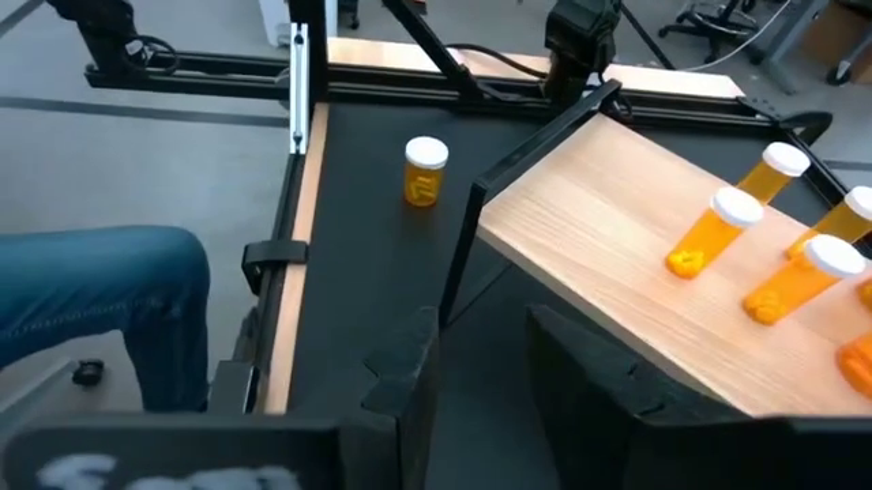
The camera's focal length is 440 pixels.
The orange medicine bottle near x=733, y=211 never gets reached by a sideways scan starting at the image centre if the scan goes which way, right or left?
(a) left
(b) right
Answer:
(a) left
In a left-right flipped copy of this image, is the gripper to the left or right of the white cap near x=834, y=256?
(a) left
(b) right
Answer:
(b) right
